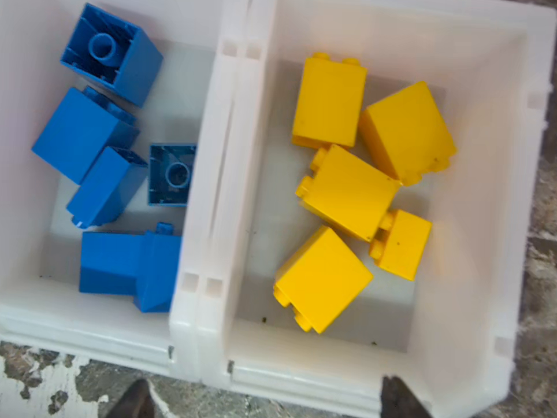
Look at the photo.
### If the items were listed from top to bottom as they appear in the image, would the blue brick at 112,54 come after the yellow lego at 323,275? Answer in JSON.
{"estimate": "no"}

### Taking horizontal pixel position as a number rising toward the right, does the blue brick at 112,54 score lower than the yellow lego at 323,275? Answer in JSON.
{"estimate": "yes"}

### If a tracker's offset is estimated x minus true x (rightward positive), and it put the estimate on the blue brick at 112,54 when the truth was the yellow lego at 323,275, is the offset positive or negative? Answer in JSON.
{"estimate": "negative"}

